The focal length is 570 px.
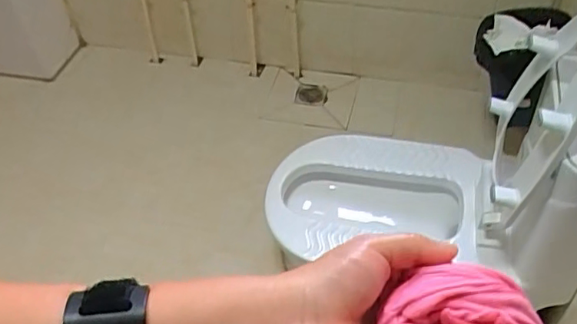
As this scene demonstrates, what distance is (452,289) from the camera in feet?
0.969

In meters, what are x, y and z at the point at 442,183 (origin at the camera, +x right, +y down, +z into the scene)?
(0.374, 0.051, 1.343)

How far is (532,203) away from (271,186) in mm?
692

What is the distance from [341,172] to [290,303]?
3.750 ft

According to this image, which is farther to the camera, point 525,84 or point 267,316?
point 525,84

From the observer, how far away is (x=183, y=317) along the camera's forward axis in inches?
10.72

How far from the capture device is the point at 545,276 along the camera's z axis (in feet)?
3.667

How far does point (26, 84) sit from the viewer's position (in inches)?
95.04

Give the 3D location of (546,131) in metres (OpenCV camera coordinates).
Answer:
(0.429, -0.051, 0.911)

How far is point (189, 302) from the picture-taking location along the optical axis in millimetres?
278

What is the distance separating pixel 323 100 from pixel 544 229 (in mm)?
1002

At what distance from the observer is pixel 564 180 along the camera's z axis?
3.093 feet

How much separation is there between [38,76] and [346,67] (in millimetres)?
1293

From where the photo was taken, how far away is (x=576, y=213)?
94.9 cm

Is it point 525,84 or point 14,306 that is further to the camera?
point 525,84

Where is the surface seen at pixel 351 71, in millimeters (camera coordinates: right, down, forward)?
(209, -296, 1876)

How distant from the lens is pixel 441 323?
295 millimetres

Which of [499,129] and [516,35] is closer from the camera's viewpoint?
[499,129]

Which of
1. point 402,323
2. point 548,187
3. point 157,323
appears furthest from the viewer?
point 548,187

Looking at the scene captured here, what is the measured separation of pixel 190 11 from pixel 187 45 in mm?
220

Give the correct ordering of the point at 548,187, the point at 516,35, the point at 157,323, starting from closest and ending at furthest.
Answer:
the point at 157,323 < the point at 548,187 < the point at 516,35

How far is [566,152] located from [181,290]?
801mm

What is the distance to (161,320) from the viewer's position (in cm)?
27.1
